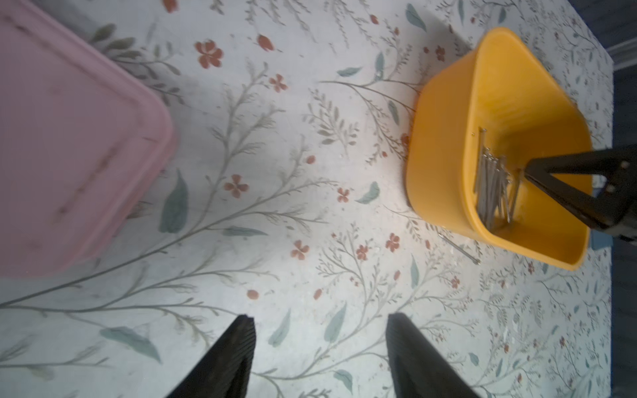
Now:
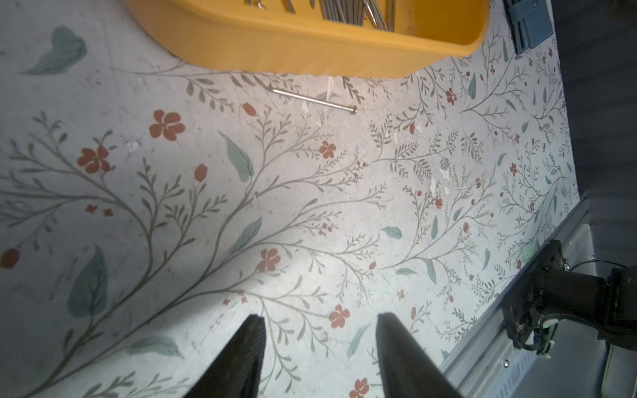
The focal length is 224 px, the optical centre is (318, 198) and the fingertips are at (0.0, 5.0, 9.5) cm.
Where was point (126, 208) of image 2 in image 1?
[363, 284]
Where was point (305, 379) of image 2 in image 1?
out of view
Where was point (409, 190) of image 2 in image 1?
[490, 329]
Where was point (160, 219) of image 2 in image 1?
[372, 296]
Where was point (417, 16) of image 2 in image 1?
[528, 214]
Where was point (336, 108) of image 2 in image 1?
[467, 256]
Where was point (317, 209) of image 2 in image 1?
[439, 321]
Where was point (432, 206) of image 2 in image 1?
[501, 349]
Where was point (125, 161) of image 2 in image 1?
[371, 256]
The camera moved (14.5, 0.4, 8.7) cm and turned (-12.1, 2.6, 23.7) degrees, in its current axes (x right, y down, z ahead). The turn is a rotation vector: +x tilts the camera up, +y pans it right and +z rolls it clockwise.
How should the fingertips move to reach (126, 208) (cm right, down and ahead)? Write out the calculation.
In image 1: (363, 284)
Lens distortion: small
Without the rotation = (363, 284) rotated by (12.1, -2.6, -23.7) degrees = (371, 212)
Disparity in x = 371 - 126 = 245 px
Pixels from centre = 371 - 318 = 53 px
Depth = (focal length × move right - pixels from centre × move ahead) / disparity = (224 × 14.5 - 53 × 8.7) / 245 = (3248 - 461.1) / 245 = 2786.9 / 245 = 11.4 cm
Right of the camera = (x - centre x) × depth / focal length = (126 - 318) × 11.4 / 224 = -9.8 cm
Down from the camera = (y - centre y) × depth / focal length = (208 - 198) × 11.4 / 224 = 0.5 cm
Offset = (right, down, depth) - fingertips = (-9.8, 0.5, 11.4) - (0.0, 5.0, 9.5) = (-9.8, -4.5, 1.9) cm
Would closing now pinch that exact spot? no
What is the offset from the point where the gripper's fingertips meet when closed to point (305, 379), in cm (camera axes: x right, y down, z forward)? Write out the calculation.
In image 1: out of view, so can't triangulate
Depth ≈ 15.9 cm
Right of the camera ≈ -0.9 cm
Down from the camera ≈ 12.1 cm
Offset = (right, down, depth) - fingertips = (-0.9, 12.1, 15.9) - (0.0, 5.0, 9.5) = (-0.9, 7.1, 6.4) cm
Would closing now pinch that exact spot? no
